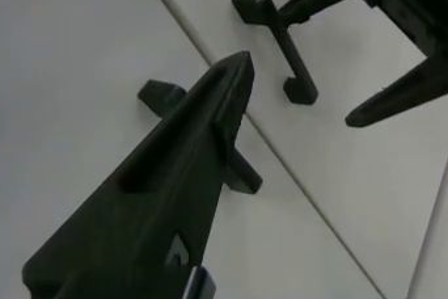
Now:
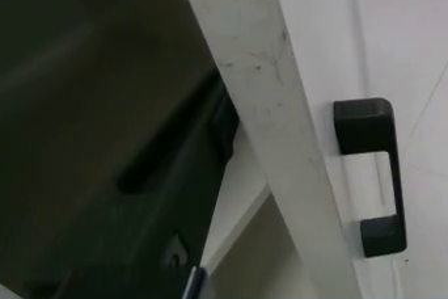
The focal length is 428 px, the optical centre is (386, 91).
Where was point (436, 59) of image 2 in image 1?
out of view
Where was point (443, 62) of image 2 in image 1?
out of view
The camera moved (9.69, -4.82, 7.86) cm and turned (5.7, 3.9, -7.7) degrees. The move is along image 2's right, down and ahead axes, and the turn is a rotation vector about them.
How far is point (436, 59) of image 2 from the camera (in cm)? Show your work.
Match in image 1: out of view, so can't triangulate
Depth ≈ 115.5 cm
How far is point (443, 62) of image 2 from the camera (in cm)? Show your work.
Match in image 1: out of view, so can't triangulate
Depth ≈ 114.6 cm
